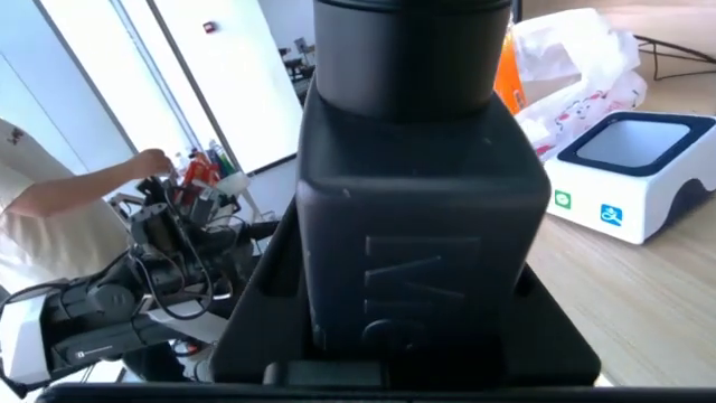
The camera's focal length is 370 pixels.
camera proximity the spot at pixel x=662, y=262 vs the spot at pixel x=489, y=78	the spot at pixel x=489, y=78
the spot at pixel x=543, y=141 z distance from camera	46 cm
closer one (the spot at pixel x=533, y=119, the spot at pixel x=216, y=26)	the spot at pixel x=533, y=119
the spot at pixel x=659, y=100 observed depth	49 cm
